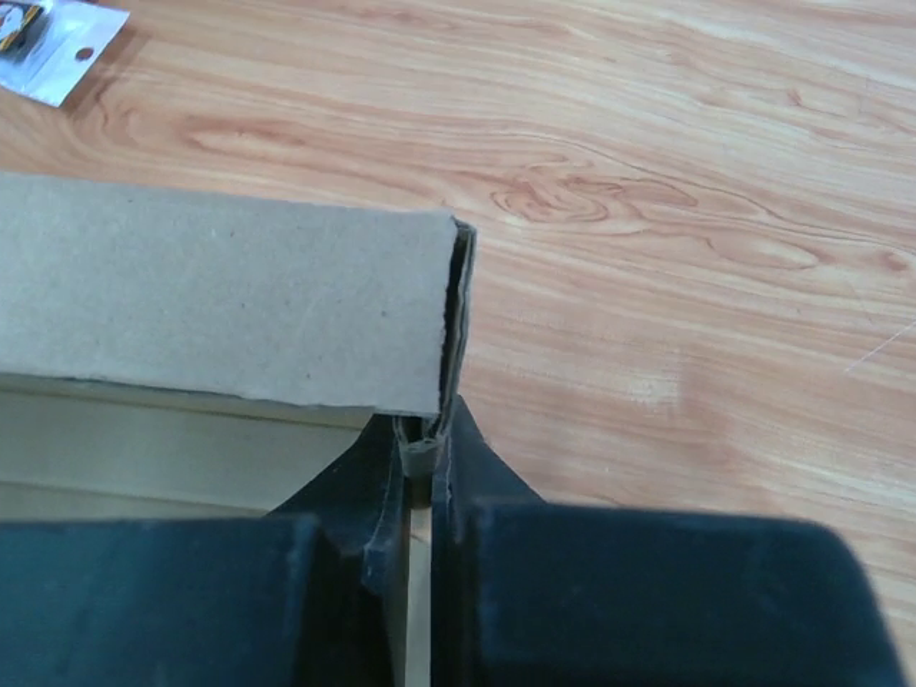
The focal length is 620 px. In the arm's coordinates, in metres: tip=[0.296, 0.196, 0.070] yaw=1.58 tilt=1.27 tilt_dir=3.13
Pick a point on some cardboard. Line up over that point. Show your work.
Cardboard: at (115, 351)
Going straight down, the gripper lands at: (394, 414)
Gap right in the picture ≈ -0.044 m
Gap up in the picture ≈ -0.005 m (as if seen from straight overhead; perspective puts the point's pixel above the landing spot)
Picture right, in the arm's axes = (cos(yaw), sin(yaw)) = (cos(1.58), sin(1.58)) = (-0.009, 1.000)
Picture up, in the arm's axes = (-sin(yaw), cos(yaw)) = (-1.000, -0.009)
Move = gap right · picture right + gap up · picture up = -0.044 · (-0.009, 1.000) + (-0.005) · (-1.000, -0.009) = (0.005, -0.044) m
Target = tip + move = (0.296, 0.196) + (0.005, -0.044) = (0.301, 0.152) m
Length of the move = √(0.005² + (-0.044)²) = 0.044 m
Lined up before moving (within 0.02 m)? 0.044 ≥ 0.02, so no
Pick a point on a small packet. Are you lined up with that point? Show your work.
Small packet: at (35, 42)
Going straight down, the gripper lands at: (394, 414)
Gap right in the picture ≈ -0.151 m
Gap up in the picture ≈ 0.171 m
Picture right, in the arm's axes = (cos(yaw), sin(yaw)) = (cos(1.58), sin(1.58)) = (-0.009, 1.000)
Picture up, in the arm's axes = (-sin(yaw), cos(yaw)) = (-1.000, -0.009)
Move = gap right · picture right + gap up · picture up = -0.151 · (-0.009, 1.000) + 0.171 · (-1.000, -0.009) = (-0.170, -0.153) m
Target = tip + move = (0.296, 0.196) + (-0.170, -0.153) = (0.126, 0.043) m
Length of the move = √((-0.170)² + (-0.153)²) = 0.229 m
Lined up (within 0.02 m)? 0.229 ≥ 0.02, so no
